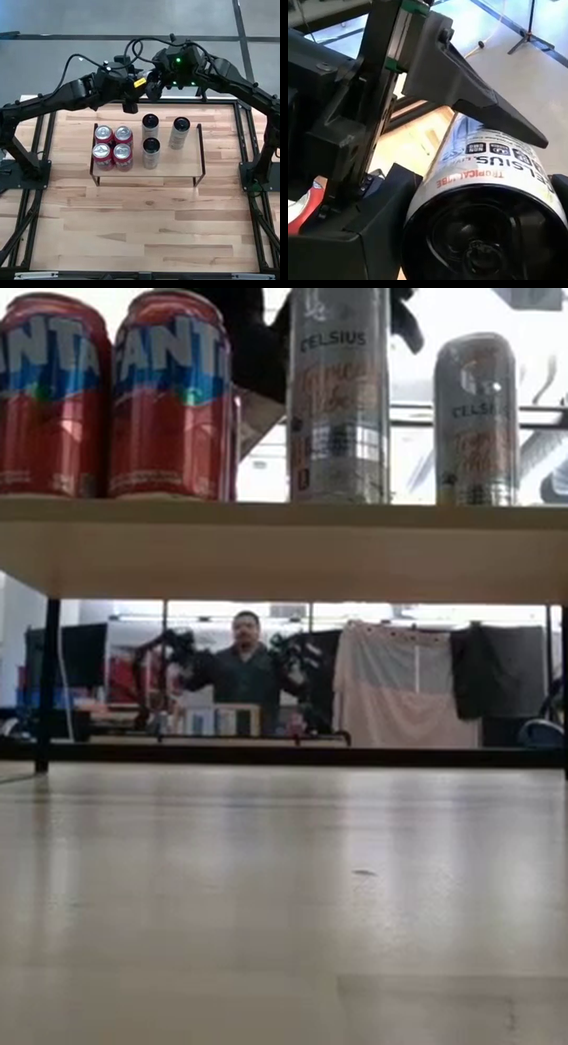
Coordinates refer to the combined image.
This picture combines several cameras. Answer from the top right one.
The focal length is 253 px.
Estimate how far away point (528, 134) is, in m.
0.122
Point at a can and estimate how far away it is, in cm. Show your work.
Pixel: (484, 175)
Edges: (413, 196), (557, 196)
Apparent size = 557 − 413 = 144 px
Actual size ≈ 4.7 cm
Depth = focal length × actual size / apparent size = 253 × 4.7 / 144 = 8.3 cm
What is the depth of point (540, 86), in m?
1.913
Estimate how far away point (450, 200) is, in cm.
7.5
